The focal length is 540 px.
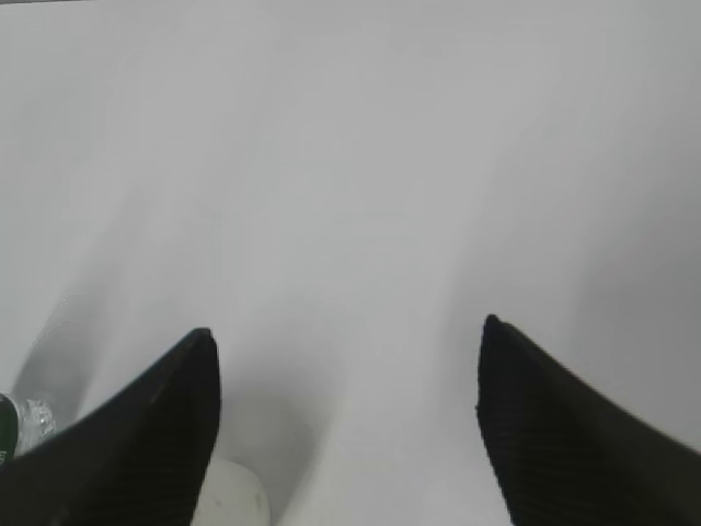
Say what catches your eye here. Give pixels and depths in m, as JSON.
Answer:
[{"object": "bottle", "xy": [14, 424], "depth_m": 0.283}]

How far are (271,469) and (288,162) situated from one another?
188mm

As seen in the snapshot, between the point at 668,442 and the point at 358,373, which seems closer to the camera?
the point at 668,442

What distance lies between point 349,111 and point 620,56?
0.525 feet

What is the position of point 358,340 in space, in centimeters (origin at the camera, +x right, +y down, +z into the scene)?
(0.3, 5.3, 29.4)

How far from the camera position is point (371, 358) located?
287 mm

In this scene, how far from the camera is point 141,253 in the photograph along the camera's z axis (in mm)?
378

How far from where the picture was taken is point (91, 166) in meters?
0.43

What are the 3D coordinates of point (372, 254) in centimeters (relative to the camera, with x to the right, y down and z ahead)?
(1.1, 0.7, 31.0)

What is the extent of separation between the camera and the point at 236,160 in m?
0.38

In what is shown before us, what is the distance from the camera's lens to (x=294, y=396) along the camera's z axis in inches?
11.65

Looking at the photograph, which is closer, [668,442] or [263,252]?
[668,442]

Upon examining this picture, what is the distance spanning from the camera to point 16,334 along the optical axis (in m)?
0.39

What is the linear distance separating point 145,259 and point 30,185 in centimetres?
15.8

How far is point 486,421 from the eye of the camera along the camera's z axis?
0.374ft

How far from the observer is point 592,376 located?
246 mm

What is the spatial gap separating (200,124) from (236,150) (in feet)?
0.15

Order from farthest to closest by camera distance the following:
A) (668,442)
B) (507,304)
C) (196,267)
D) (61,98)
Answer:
(61,98), (196,267), (507,304), (668,442)
